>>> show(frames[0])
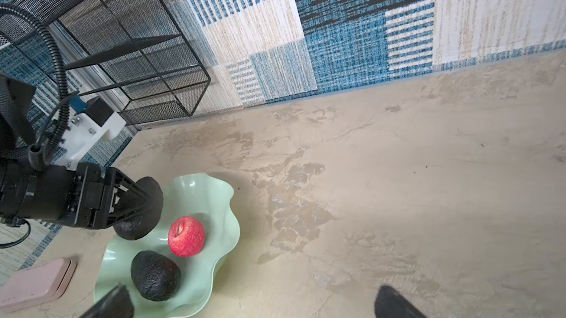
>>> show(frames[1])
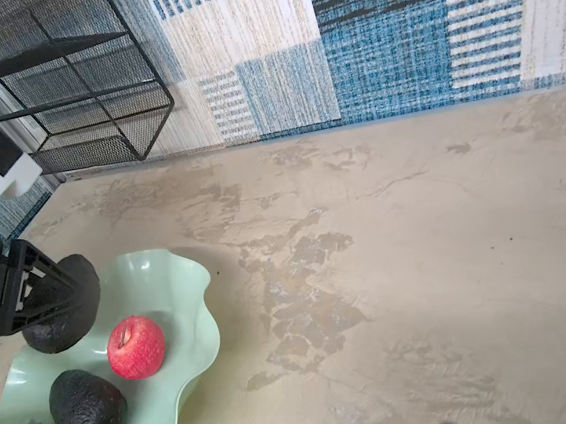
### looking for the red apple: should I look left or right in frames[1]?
left

